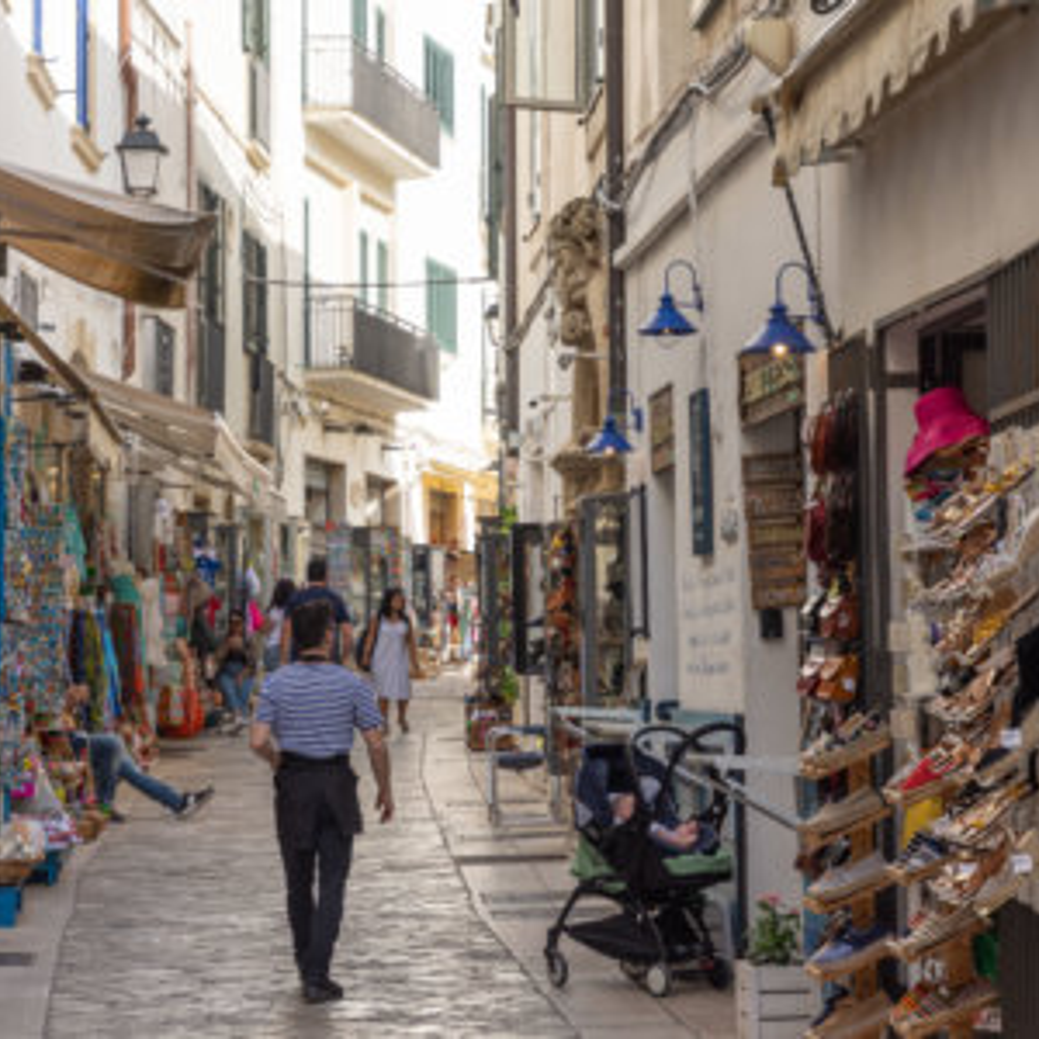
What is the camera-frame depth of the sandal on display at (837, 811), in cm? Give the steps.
Edge pixels: (799, 833), (884, 799)
Physical size across the line of sight ≈ 29.7 cm
Size in pixels = √((884 − 799)² + (833 − 799)²) = 92 px
Focal length ≈ 2640 px
Distance from the camera = focal length × physical size ÷ size in pixels = 2640 × 29.7 ÷ 92 = 852.3 cm
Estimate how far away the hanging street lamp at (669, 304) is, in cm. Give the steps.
Edge pixels: (686, 259), (653, 338)
Physical size across the line of sight ≈ 38.7 cm
Size in pixels = √((686 − 653)² + (338 − 259)²) = 86 px
Distance from the camera = focal length × physical size ÷ size in pixels = 2640 × 38.7 ÷ 86 = 1188.0 cm
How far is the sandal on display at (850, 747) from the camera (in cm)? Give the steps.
Edge pixels: (803, 777), (885, 721)
Physical size across the line of sight ≈ 32.5 cm
Size in pixels = √((885 − 803)² + (777 − 721)²) = 99 px
Distance from the camera = focal length × physical size ÷ size in pixels = 2640 × 32.5 ÷ 99 = 866.7 cm
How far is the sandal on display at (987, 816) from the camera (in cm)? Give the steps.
Edge pixels: (940, 838), (1029, 784)
Physical size across the line of sight ≈ 26.9 cm
Size in pixels = √((1029 − 940)² + (838 − 784)²) = 104 px
Distance from the camera = focal length × physical size ÷ size in pixels = 2640 × 26.9 ÷ 104 = 682.8 cm
